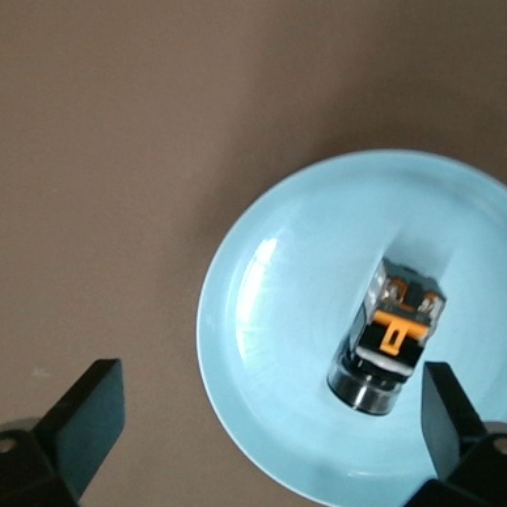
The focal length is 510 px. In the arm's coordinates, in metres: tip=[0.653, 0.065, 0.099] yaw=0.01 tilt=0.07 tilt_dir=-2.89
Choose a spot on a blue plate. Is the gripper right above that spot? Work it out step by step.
Blue plate: pixel (294, 265)
Going straight down, the gripper lands at: (298, 300)
Error right in the image ≈ -0.002 m
Error up in the image ≈ 0.018 m
Image right, in the arm's axes = (cos(yaw), sin(yaw)) = (cos(0.01), sin(0.01)) = (1.000, 0.010)
Image up, in the arm's axes = (-sin(yaw), cos(yaw)) = (-0.010, 1.000)
Move = error right * image right + error up * image up = -0.002 * (1.000, 0.010) + 0.018 * (-0.010, 1.000) = (-0.002, 0.018) m
Goal = tip + move = (0.653, 0.065) + (-0.002, 0.018) = (0.651, 0.083) m
Length of the move = sqrt((-0.002)^2 + 0.018^2) = 0.018 m
Lined up (within 0.02 m)? 0.018 < 0.02, so yes
